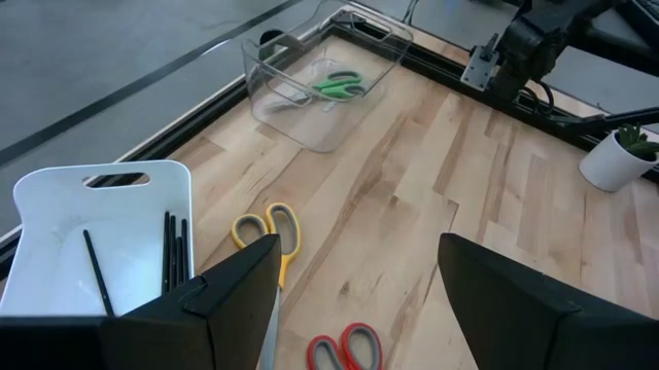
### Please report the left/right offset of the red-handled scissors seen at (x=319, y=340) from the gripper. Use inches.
Left: 0.9 inches.

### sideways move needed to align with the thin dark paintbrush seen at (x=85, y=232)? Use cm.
Left: 26.5 centimetres.

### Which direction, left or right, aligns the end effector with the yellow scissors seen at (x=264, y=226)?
Left.

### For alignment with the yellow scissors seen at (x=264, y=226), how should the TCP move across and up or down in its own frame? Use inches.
Left: 3.5 inches / down: 4.6 inches.

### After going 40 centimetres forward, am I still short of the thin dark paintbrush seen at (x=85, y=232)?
No.

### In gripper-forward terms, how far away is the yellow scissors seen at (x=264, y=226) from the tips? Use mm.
About 247 millimetres.

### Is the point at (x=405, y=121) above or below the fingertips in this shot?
Above.

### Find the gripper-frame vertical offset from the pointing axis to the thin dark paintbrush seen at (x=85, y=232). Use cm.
Down: 10.4 centimetres.

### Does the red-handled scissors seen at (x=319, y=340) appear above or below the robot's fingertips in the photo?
Below.

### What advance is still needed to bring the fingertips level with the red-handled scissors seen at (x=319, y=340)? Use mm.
About 154 millimetres.

